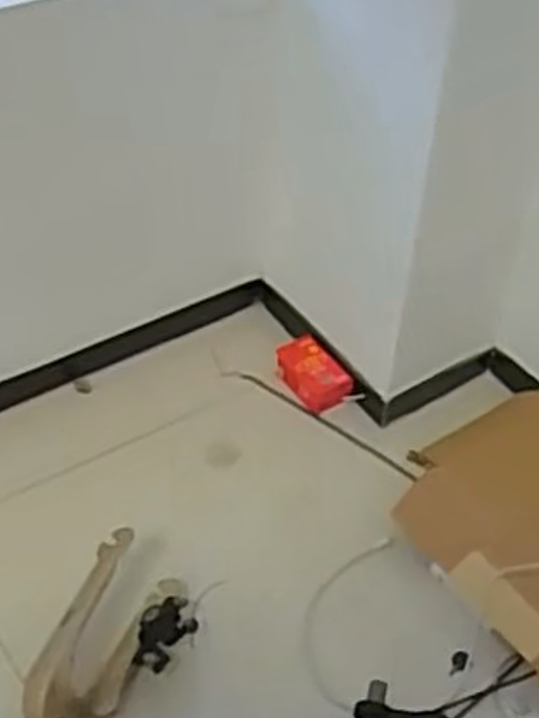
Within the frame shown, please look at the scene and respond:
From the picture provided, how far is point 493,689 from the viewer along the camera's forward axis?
3.817 ft

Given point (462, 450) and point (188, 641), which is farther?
point (462, 450)

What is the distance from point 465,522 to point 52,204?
0.643 metres

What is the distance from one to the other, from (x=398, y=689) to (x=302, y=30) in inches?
31.27

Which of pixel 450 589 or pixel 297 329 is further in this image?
pixel 297 329

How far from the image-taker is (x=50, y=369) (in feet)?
4.732

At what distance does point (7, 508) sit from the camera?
4.320ft

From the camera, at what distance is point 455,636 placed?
3.923 feet

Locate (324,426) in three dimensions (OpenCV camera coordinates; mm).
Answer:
(76, 93, 1427)

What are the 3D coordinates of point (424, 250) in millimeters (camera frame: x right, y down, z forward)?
(210, -146, 1408)

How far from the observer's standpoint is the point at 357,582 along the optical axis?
125.3cm

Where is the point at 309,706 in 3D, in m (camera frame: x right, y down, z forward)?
(0.044, 0.380, 1.134)

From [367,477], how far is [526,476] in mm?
206

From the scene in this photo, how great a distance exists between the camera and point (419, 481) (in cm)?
132.6

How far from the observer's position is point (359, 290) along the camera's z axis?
1.466m

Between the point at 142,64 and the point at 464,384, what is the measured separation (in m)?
0.631

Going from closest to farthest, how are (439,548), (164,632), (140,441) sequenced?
(164,632) → (439,548) → (140,441)

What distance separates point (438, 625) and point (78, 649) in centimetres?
41.2

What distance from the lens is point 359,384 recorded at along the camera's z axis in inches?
56.86

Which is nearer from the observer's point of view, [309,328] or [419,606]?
[419,606]

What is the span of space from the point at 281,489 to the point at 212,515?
0.097m

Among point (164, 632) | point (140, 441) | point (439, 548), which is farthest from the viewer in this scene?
point (140, 441)

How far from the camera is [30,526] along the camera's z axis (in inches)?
51.28
